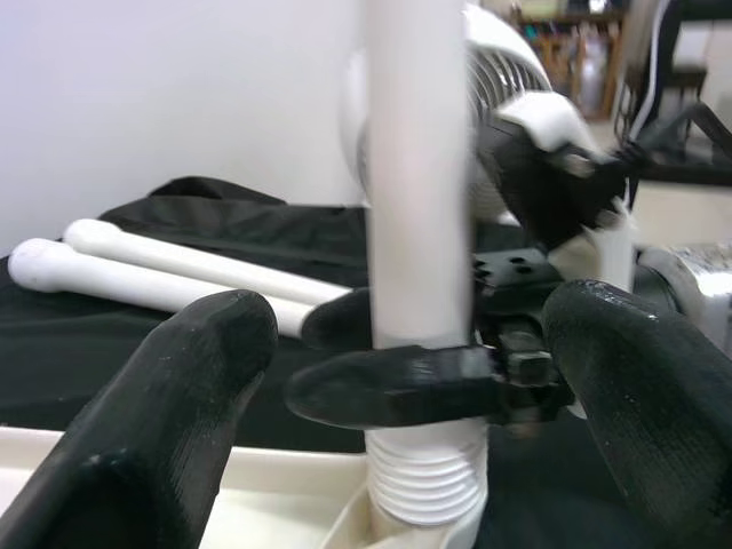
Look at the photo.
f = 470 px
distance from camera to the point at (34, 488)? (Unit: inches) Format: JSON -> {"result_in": 2.2}
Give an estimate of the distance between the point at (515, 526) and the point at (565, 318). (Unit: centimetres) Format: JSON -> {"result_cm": 15.9}
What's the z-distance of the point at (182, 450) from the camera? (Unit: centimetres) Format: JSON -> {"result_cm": 6.2}
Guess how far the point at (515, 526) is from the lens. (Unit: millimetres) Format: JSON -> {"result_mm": 207}
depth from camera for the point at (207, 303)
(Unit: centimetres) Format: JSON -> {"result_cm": 8.6}
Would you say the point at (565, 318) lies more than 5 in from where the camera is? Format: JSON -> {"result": false}
